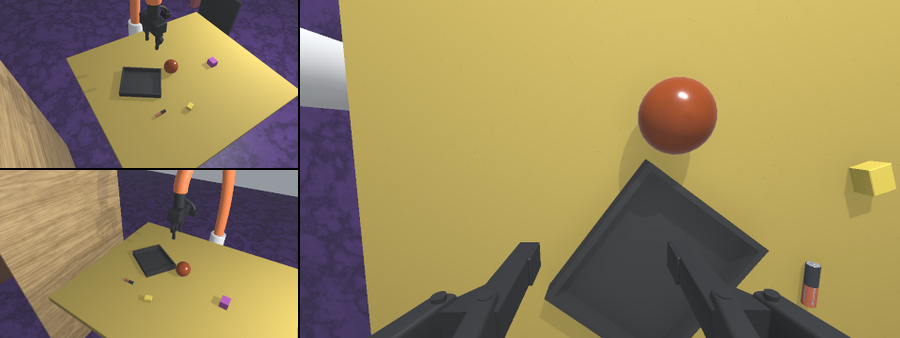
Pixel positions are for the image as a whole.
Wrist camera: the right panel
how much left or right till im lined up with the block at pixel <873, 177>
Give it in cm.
27.7 centimetres right.
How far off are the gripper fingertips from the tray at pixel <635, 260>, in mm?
Roughly 186 millimetres.
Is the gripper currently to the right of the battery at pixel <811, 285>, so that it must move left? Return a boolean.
False
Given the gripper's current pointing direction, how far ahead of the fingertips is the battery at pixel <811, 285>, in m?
Roughly 0.144 metres.
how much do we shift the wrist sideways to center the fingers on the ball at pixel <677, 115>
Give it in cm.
6.1 centimetres right.
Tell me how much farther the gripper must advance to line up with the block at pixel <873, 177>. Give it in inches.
Roughly 5.4 inches.
